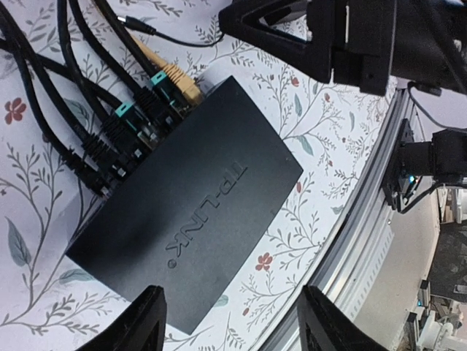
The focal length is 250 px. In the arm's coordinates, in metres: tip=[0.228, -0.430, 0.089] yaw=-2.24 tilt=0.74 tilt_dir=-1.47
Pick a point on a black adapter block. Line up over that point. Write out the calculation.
Black adapter block: pixel (182, 224)
Spot straight below the gripper: (178, 260)
Offset right in the image ~ 0.003 m
Offset up in the image ~ 0.023 m
Image right, in the arm's axes = (cos(yaw), sin(yaw)) = (cos(-2.24), sin(-2.24)) = (-0.620, -0.784)
Image up, in the arm's axes = (-sin(yaw), cos(yaw)) = (0.784, -0.620)
Move = offset right * image right + offset up * image up = 0.003 * (-0.620, -0.784) + 0.023 * (0.784, -0.620) = (0.016, -0.017) m
New position = tip + move = (0.228, -0.430) + (0.016, -0.017) = (0.244, -0.447) m
Distance to move = sqrt(0.016**2 + (-0.017)**2) = 0.023 m
Lined up to begin with (within 0.02 m)? 0.023 >= 0.02, so no
